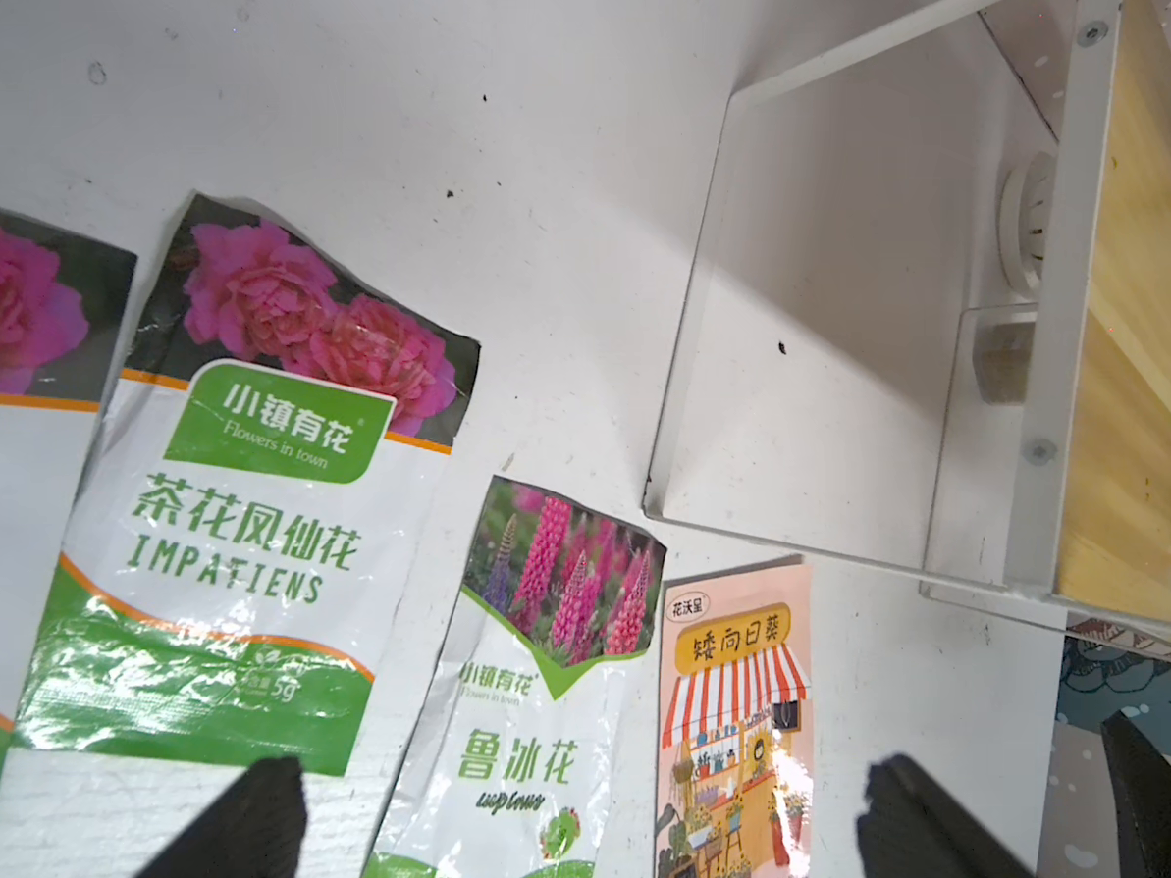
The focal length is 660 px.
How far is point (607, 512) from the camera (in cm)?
29.3
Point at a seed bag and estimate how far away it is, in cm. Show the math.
Location: (291, 399)
Endpoints: (93, 463), (407, 568)
Span in pixels = √((407 − 93)² + (568 − 463)²) = 331 px
True span ≈ 9.7 cm
Depth = focal length × true span ÷ span in pixels = 660 × 9.7 ÷ 331 = 19.3 cm
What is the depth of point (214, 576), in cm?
19.6
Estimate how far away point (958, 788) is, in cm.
51.4
